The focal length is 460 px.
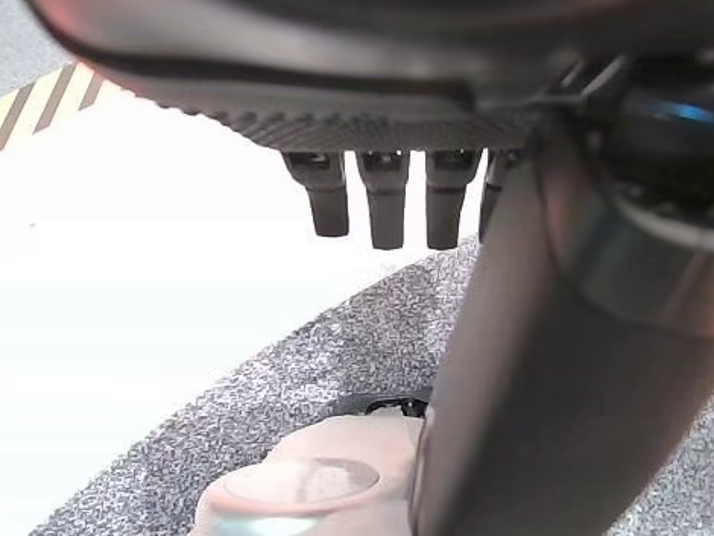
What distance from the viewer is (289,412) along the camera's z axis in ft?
1.57

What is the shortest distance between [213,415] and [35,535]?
0.18 m

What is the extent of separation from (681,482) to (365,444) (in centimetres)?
38.9

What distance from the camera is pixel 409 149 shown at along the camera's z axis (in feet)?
0.28

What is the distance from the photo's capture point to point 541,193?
5.2cm

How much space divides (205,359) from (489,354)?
0.48 metres

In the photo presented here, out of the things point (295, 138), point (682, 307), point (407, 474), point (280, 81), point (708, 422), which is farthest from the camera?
point (708, 422)

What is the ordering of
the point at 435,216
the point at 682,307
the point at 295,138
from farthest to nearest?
the point at 435,216 > the point at 295,138 > the point at 682,307

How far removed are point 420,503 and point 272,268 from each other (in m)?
0.46

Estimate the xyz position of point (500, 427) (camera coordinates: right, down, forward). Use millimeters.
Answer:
(19, 21, 58)

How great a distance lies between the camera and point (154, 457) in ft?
1.57

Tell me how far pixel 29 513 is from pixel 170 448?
0.429ft

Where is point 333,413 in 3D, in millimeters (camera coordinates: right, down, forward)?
(-22, 147, 474)

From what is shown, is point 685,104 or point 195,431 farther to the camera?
point 195,431

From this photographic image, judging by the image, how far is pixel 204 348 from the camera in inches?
19.93

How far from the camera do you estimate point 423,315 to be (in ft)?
1.63

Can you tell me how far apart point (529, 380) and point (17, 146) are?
703mm

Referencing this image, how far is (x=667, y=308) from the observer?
0.04 meters

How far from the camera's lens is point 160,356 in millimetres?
508

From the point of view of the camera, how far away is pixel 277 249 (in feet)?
1.74

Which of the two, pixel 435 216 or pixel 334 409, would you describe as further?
pixel 334 409

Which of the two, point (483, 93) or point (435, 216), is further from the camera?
point (435, 216)

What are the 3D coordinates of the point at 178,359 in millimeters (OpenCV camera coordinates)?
(-179, 93, 506)
